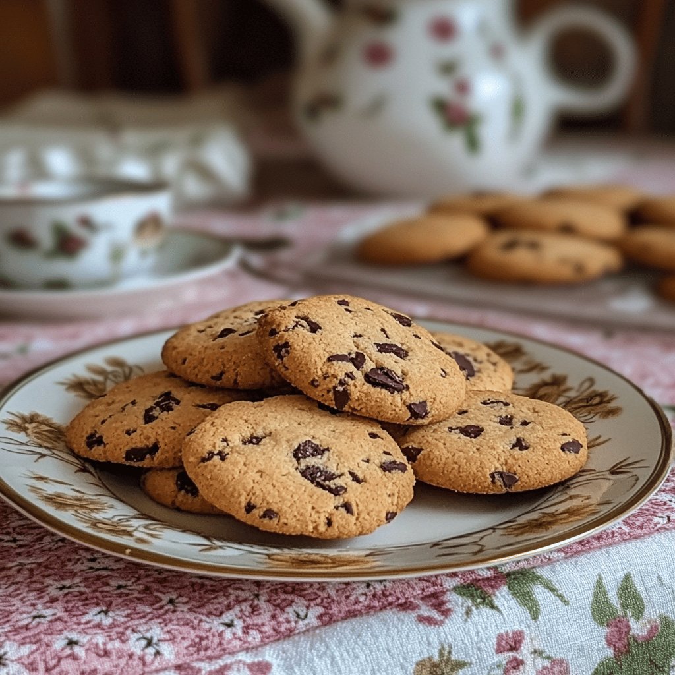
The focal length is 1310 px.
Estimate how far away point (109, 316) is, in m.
0.665
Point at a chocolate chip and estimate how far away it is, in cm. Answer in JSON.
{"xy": [322, 478], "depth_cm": 39.9}
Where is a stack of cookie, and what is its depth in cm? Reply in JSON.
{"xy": [325, 416], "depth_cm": 42.3}
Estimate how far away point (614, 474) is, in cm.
41.6
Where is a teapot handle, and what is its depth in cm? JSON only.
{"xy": [613, 42], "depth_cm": 98.3}
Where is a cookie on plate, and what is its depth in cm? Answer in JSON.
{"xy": [298, 469], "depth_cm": 40.1}
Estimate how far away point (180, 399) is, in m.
0.444
